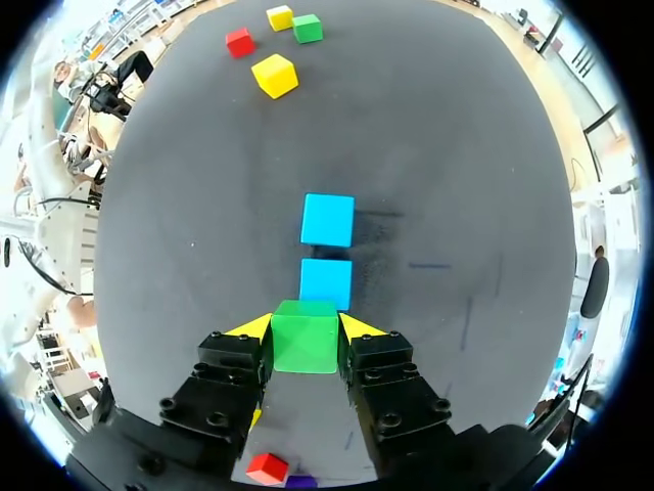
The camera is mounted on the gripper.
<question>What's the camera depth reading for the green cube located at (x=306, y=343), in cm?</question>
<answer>It's about 8.9 cm away.</answer>
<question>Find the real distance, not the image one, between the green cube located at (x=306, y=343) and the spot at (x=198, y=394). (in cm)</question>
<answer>5.2 cm or so.</answer>
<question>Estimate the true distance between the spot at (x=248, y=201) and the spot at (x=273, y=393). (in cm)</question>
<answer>About 16.6 cm.</answer>
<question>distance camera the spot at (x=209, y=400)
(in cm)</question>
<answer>It's about 4.7 cm away.</answer>
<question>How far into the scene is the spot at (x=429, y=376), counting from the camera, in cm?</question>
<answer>Roughly 13.5 cm from the viewpoint.</answer>
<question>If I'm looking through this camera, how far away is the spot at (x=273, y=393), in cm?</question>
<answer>That's 15.0 cm.</answer>
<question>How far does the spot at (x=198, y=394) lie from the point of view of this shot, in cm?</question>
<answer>Roughly 4.8 cm from the viewpoint.</answer>
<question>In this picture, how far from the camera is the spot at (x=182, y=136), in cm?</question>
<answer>That's 18.7 cm.</answer>
